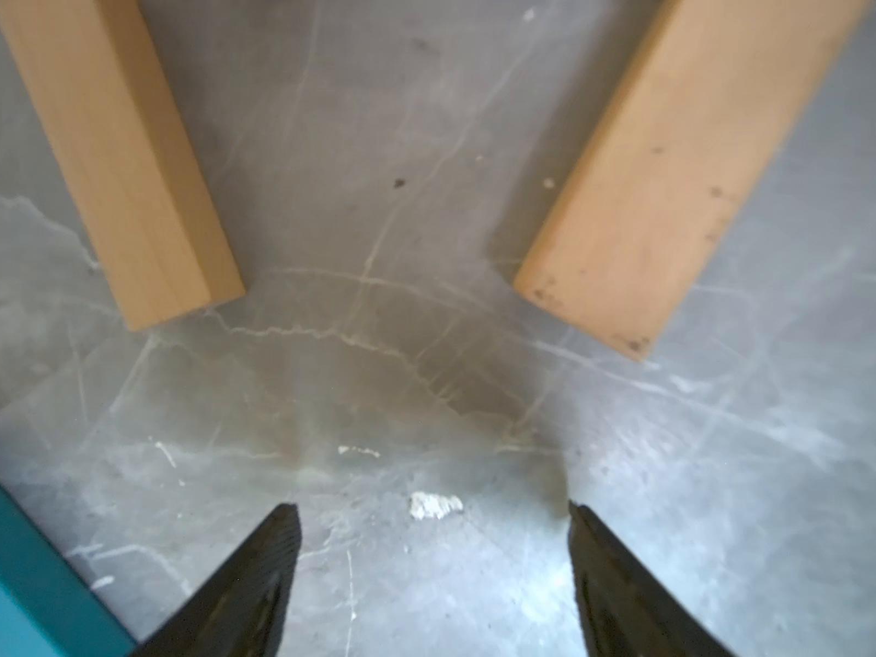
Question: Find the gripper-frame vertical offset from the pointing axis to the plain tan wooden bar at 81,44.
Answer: Up 10.2 centimeters.

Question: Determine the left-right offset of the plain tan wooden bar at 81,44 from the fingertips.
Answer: Left 7.6 centimeters.

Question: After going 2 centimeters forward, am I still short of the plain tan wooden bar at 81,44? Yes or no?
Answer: Yes.

